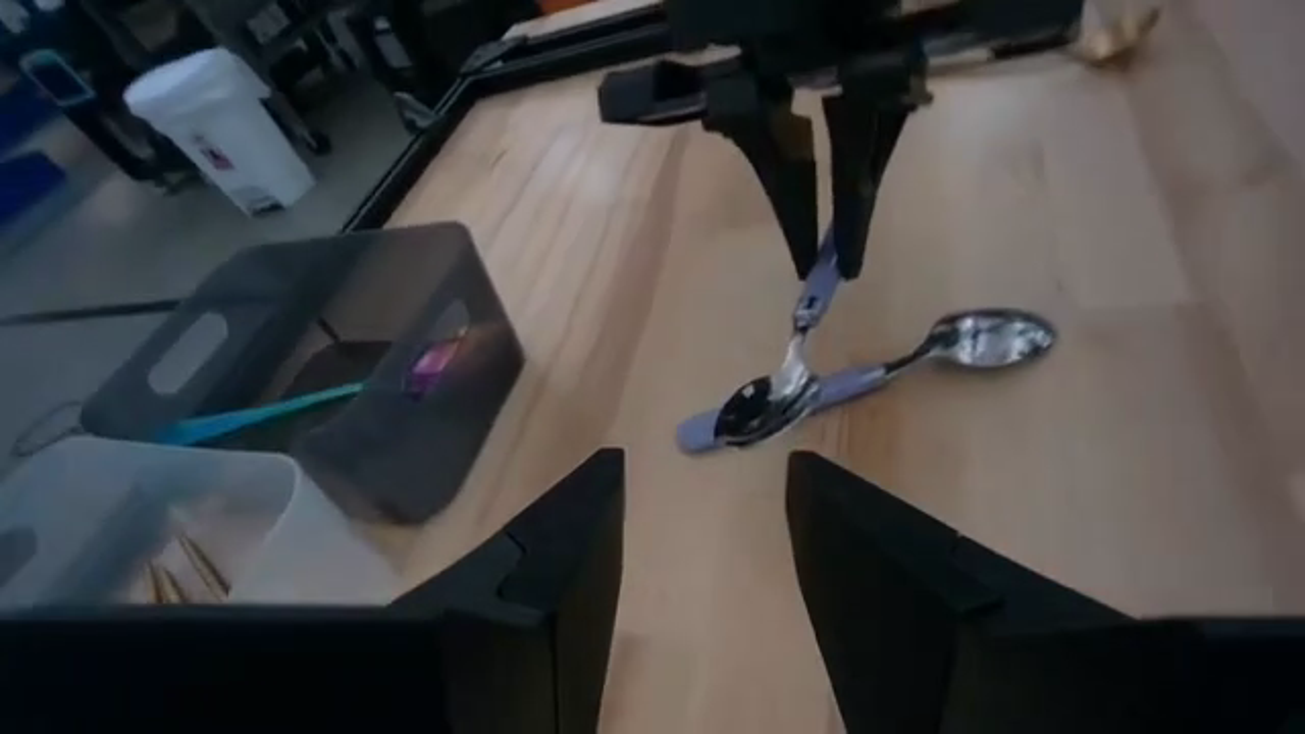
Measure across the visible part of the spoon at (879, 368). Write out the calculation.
Actual span ≈ 16.4 cm
Endpoints: (678, 429), (1043, 319)
Apparent span = √((1043 - 678)² + (429 - 319)²) = 381 px
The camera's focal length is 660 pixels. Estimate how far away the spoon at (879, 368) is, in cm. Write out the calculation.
Distance = focal length × actual span / apparent span = 660 × 16.4 / 381 = 28.4 cm
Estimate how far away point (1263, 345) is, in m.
0.244
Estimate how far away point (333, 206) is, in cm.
279.2
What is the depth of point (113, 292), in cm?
295.0
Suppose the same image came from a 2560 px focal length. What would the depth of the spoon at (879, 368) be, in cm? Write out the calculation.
Distance = focal length × actual span / apparent span = 2560 × 16.4 / 381 = 110.2 cm
